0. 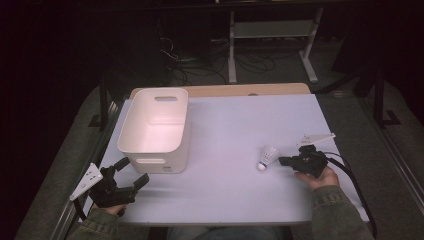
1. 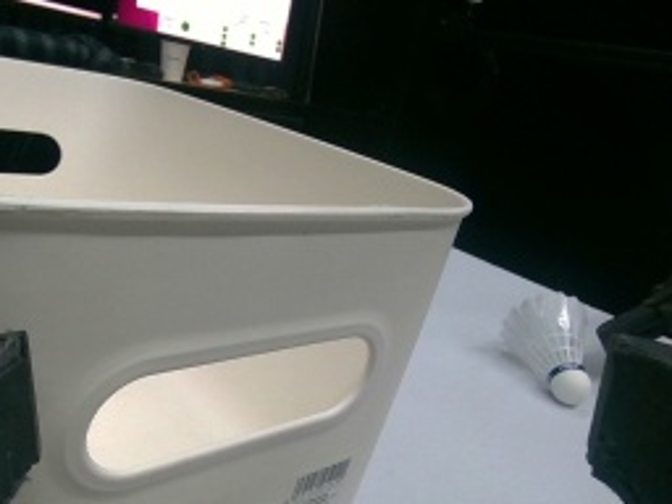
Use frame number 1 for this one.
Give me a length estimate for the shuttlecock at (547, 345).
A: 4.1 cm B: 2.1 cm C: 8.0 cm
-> C
